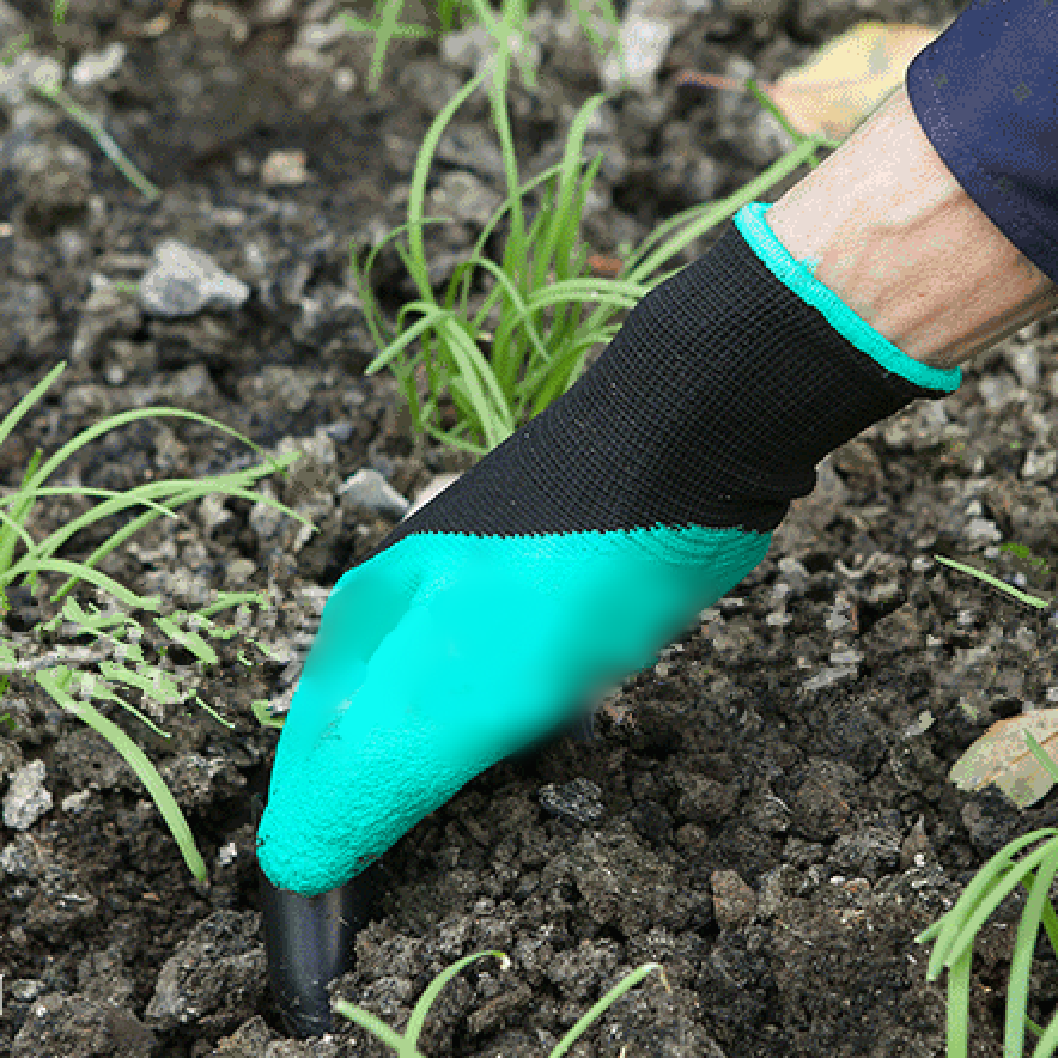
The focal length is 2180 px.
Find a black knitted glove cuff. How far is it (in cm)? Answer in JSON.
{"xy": [683, 417], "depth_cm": 53.2}
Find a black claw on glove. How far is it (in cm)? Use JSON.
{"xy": [312, 946], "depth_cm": 55.9}
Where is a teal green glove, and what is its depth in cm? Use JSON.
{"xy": [570, 551], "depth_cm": 54.8}
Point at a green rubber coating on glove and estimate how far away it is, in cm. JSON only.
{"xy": [465, 671], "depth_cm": 55.0}
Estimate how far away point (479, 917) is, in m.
0.555
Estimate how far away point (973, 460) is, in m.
0.697
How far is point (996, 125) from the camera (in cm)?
48.6
